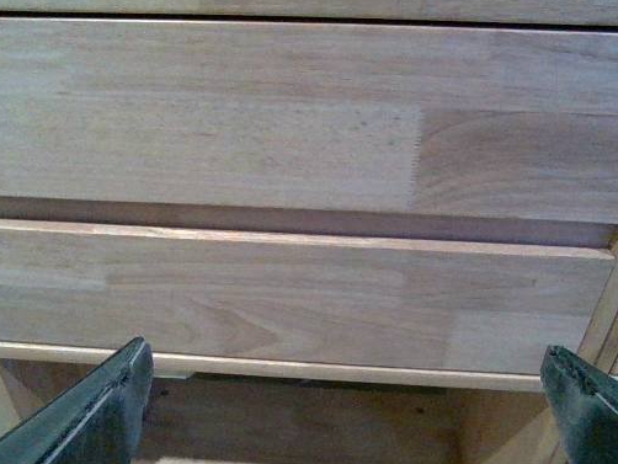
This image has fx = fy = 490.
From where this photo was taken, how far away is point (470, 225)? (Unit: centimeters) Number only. 38.8
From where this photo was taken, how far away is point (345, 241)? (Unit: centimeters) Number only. 39.5
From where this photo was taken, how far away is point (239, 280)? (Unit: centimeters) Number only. 41.5
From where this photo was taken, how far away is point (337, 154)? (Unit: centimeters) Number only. 35.5
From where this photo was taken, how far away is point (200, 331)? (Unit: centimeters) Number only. 44.7
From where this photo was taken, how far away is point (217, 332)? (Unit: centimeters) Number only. 44.6
